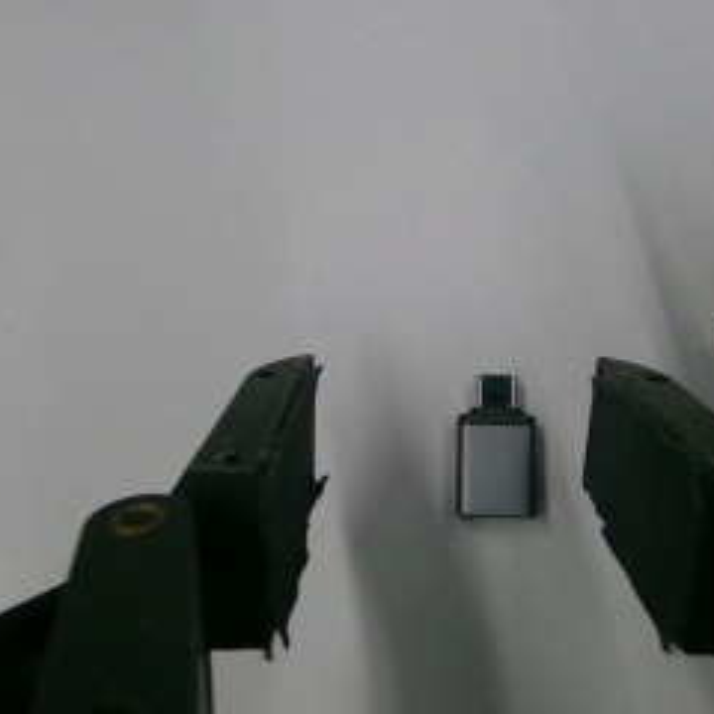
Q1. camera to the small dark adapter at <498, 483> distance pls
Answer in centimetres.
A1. 11.4 centimetres

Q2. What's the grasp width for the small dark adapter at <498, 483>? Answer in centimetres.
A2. 1.3 centimetres

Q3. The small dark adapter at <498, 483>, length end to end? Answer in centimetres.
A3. 2.6 centimetres

